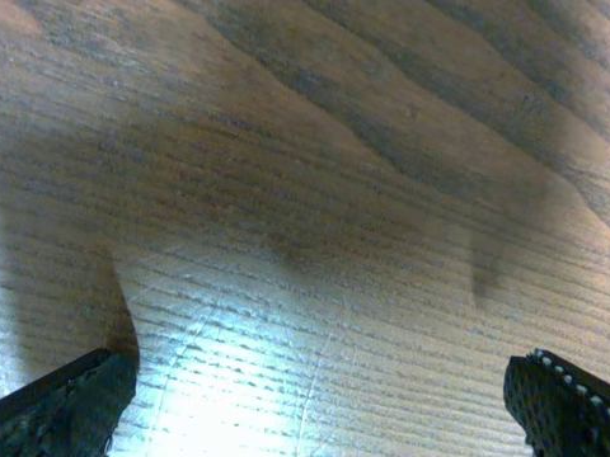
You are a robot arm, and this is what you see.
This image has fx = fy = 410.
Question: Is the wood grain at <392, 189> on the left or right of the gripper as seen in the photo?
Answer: Right

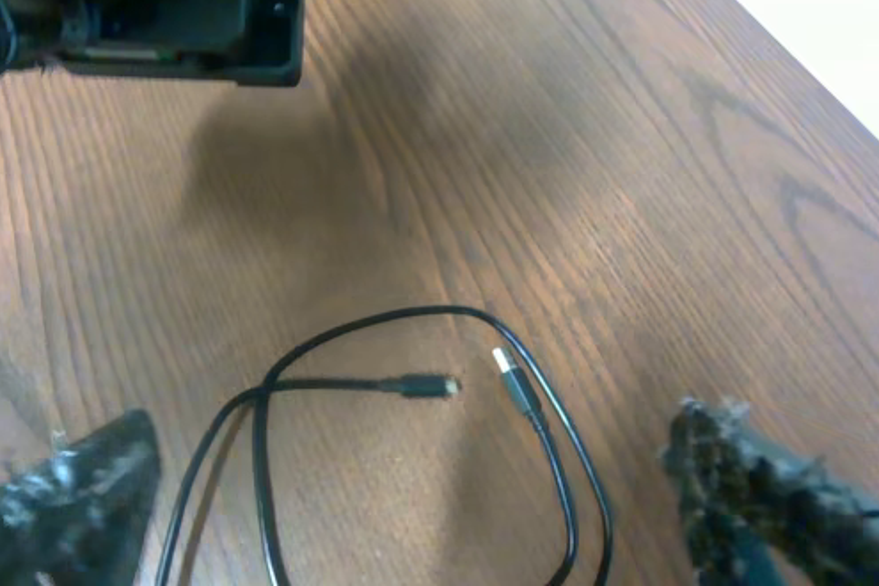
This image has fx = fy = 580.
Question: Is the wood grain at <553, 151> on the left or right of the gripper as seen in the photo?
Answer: Right

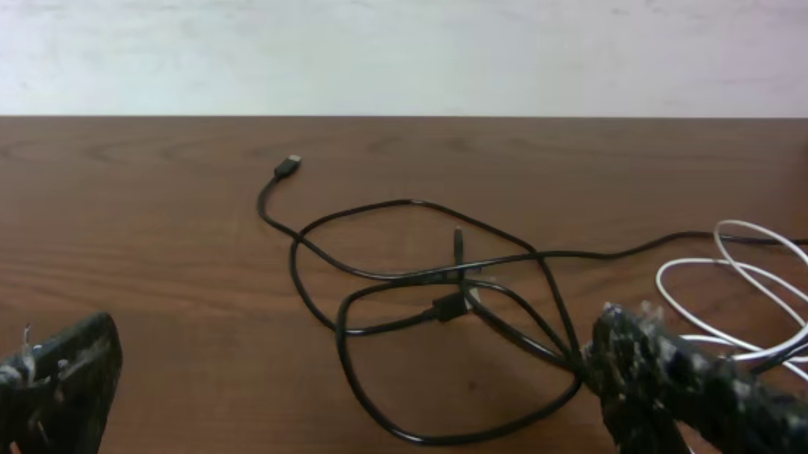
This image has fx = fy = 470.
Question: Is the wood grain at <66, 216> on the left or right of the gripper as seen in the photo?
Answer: Left

